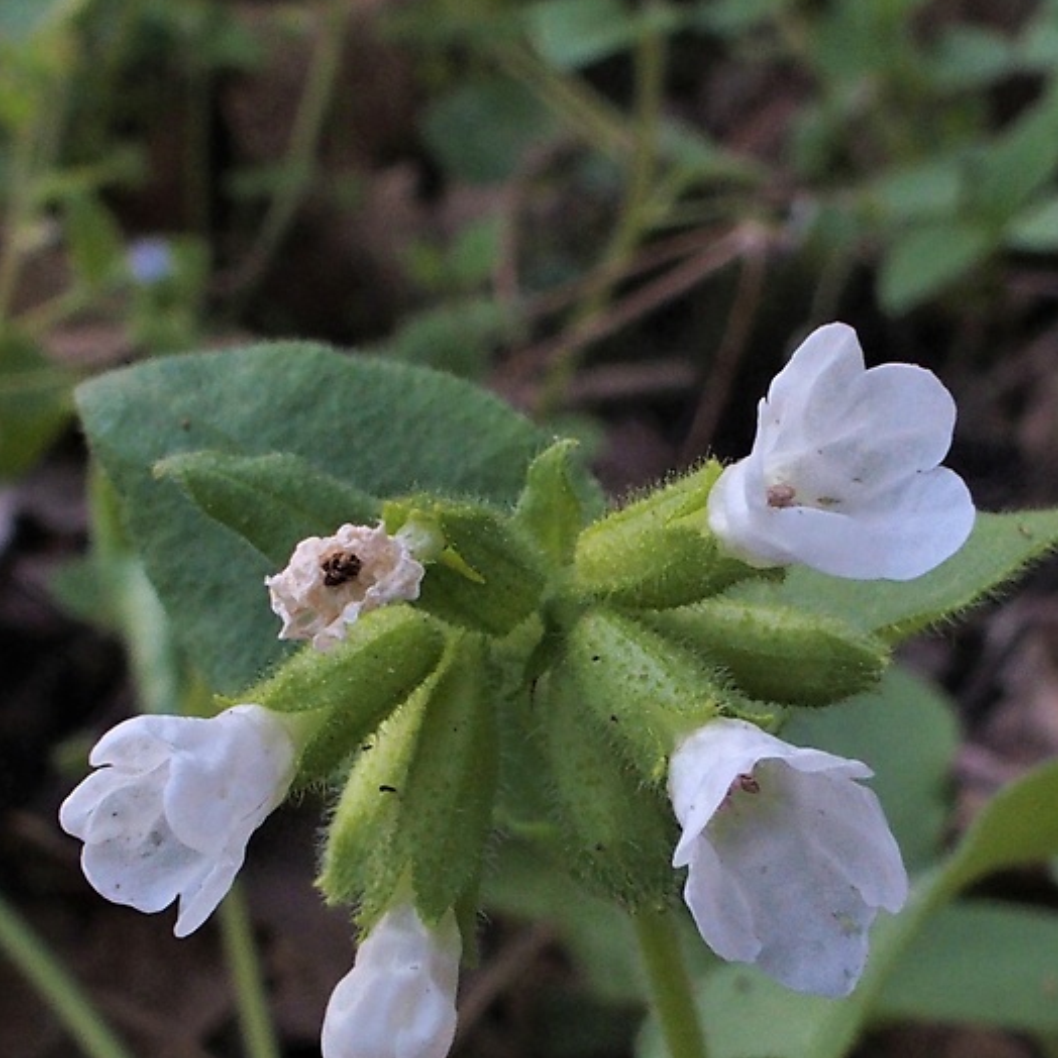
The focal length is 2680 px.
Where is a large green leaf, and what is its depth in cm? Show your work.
Position in the image: (299, 429)
Endpoints: (126, 513), (497, 400)
Size in pixels = sqrt((497 - 126)**2 + (513 - 400)**2) = 388 px
True size ~ 1.8 cm
Distance from the camera = focal length * true size / size in pixels = 2680 * 1.8 / 388 = 12.4 cm
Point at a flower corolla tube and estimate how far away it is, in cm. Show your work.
Position in the image: (782, 855)
Endpoints: (707, 723), (855, 982)
Size in pixels = sqrt((855 - 707)**2 + (982 - 723)**2) = 298 px
True size ~ 1.2 cm
Distance from the camera = focal length * true size / size in pixels = 2680 * 1.2 / 298 = 10.8 cm
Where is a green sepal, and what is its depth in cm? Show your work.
Position in the image: (451, 782)
Endpoints: (433, 925), (469, 637)
Size in pixels = sqrt((469 - 433)**2 + (925 - 637)**2) = 290 px
True size ~ 1.2 cm
Distance from the camera = focal length * true size / size in pixels = 2680 * 1.2 / 290 = 11.1 cm
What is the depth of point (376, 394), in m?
0.128
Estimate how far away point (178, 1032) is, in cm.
18.0
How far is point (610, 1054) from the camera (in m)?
0.176
